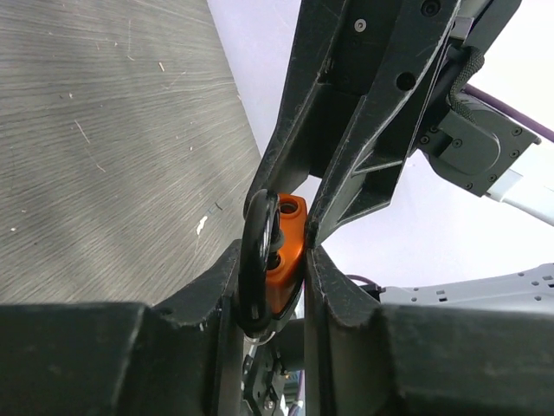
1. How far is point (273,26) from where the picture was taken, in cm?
57.3
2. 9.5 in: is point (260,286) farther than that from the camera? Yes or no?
no
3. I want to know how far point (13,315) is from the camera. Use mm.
34
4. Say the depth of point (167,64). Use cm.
36.2
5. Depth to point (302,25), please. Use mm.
155
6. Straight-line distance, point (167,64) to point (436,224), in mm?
560
